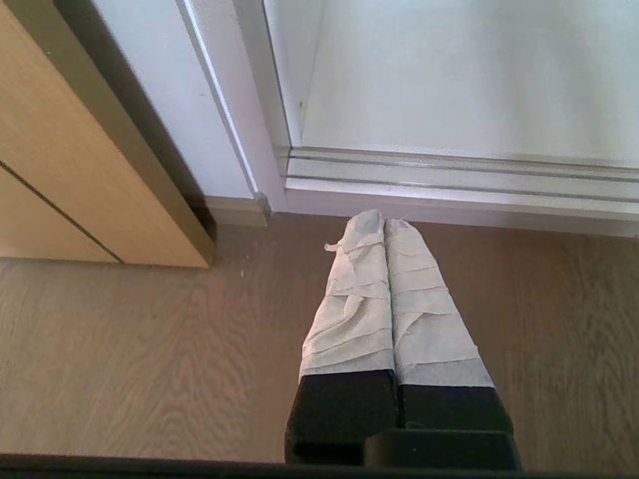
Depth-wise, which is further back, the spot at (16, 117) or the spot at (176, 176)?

The spot at (176, 176) is farther.

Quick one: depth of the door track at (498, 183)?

28.6 inches or so.

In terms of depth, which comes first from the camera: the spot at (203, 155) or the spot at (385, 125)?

Should be the spot at (203, 155).

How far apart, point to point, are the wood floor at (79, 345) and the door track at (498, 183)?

About 29.2 inches.

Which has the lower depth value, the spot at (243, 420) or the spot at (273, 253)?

The spot at (243, 420) is nearer.

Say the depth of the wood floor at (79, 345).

It's roughly 27.9 inches from the lens.

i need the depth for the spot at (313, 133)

The depth is 31.1 inches.

